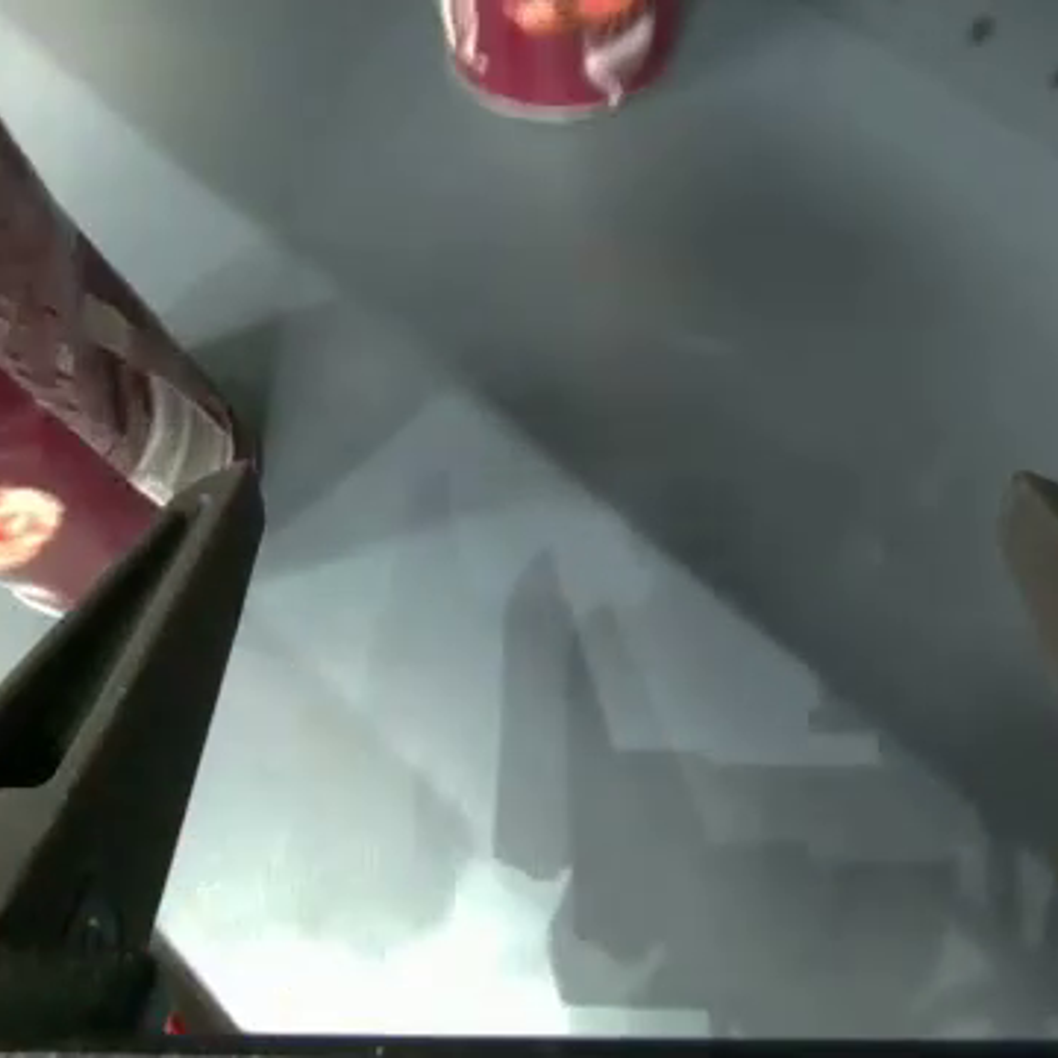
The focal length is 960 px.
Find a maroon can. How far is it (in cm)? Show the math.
Location: (556, 57)
Endpoints: (454, 60), (665, 60)
Size in pixels = 665 − 454 = 211 px
Real size ≈ 5.9 cm
Distance from the camera = focal length × real size ÷ size in pixels = 960 × 5.9 ÷ 211 = 26.8 cm
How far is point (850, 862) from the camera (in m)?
0.199
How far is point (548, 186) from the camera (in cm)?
26.8
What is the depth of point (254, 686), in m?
0.222
